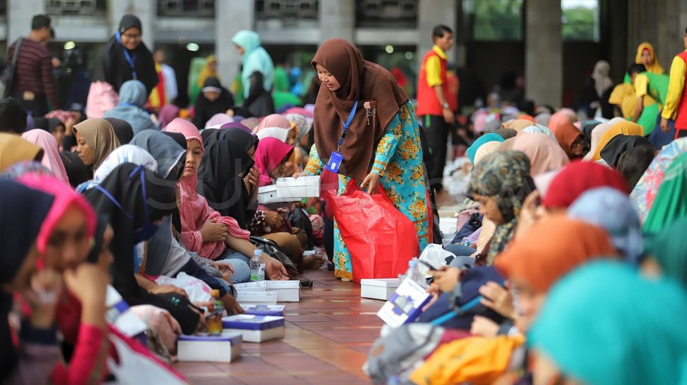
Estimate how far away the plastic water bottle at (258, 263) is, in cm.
1291.4
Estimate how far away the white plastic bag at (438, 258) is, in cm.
1208.6
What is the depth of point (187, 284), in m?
9.805
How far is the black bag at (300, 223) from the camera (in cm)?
1651.6
